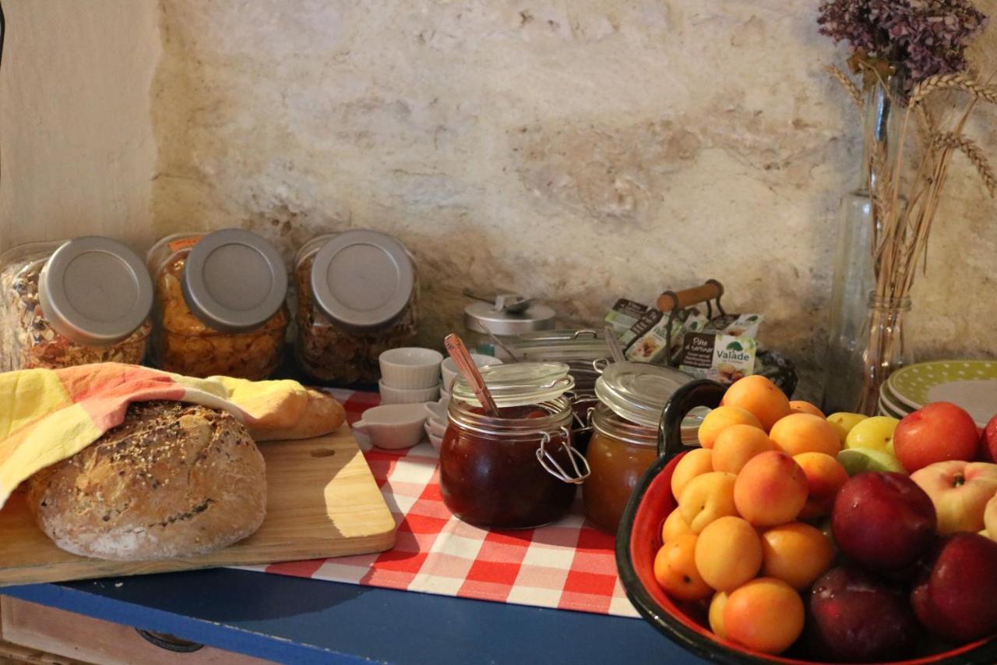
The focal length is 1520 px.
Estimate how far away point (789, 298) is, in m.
1.576
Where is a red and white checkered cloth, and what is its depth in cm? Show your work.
Pixel: (466, 546)
Opposite edges: (250, 567), (636, 612)
Apparent size = √((636 - 250)² + (612 - 567)²) = 389 px
Actual size ≈ 31.7 cm
Depth = focal length × actual size / apparent size = 1520 × 31.7 / 389 = 123.9 cm
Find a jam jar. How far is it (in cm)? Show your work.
Pixel: (624, 434)
Opposite edges: (598, 526), (646, 365)
Apparent size = √((646 - 598)² + (526 - 365)²) = 168 px
Actual size ≈ 14.2 cm
Depth = focal length × actual size / apparent size = 1520 × 14.2 / 168 = 128.5 cm
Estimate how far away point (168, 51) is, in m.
1.724
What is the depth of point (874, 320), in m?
1.446
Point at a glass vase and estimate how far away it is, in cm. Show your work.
Pixel: (861, 252)
Opposite edges: (833, 412), (887, 79)
Apparent size = √((887 - 833)² + (412 - 79)²) = 337 px
Actual size ≈ 32.3 cm
Depth = focal length × actual size / apparent size = 1520 × 32.3 / 337 = 145.7 cm
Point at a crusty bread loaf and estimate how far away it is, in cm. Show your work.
Pixel: (155, 487)
Opposite edges: (33, 511), (262, 463)
Apparent size = √((262 - 33)² + (511 - 463)²) = 234 px
Actual size ≈ 18.6 cm
Depth = focal length × actual size / apparent size = 1520 × 18.6 / 234 = 120.8 cm
